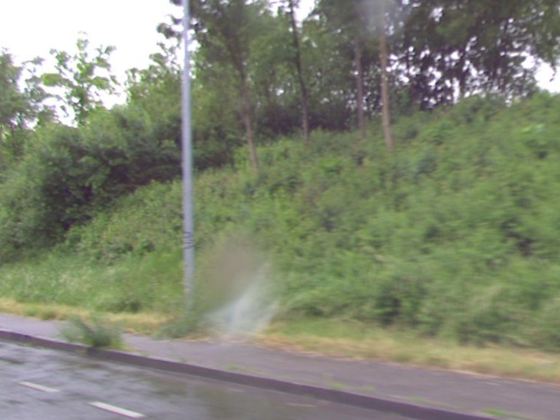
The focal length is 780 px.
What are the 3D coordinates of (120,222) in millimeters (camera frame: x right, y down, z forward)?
(-4846, 409, 26578)

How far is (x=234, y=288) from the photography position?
15107mm

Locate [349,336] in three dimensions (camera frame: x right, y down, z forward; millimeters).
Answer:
(978, 1736, 11074)

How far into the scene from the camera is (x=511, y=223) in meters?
11.6

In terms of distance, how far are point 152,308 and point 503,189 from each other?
25.0 feet

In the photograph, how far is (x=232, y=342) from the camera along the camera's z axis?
1248 cm

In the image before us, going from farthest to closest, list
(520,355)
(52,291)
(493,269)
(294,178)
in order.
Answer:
(52,291) → (294,178) → (493,269) → (520,355)

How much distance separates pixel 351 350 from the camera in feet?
34.3

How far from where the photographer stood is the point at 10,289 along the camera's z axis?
2408 centimetres

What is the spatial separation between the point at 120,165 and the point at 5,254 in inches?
208

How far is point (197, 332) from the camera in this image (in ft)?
44.6

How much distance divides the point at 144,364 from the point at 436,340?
3.82 metres

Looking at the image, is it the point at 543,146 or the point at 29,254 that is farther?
the point at 29,254

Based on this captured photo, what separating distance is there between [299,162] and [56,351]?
9679 millimetres

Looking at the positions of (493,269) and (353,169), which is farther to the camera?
(353,169)

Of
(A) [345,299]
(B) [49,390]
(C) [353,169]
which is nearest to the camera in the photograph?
(A) [345,299]

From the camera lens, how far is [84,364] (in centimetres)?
1204

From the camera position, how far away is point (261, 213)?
18352 millimetres

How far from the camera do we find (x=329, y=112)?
30.7 metres

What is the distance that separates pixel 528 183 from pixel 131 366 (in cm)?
664

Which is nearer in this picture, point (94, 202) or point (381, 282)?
point (381, 282)

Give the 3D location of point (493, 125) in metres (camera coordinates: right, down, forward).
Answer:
(3.94, -1.55, 14.15)

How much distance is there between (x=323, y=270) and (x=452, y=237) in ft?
7.86
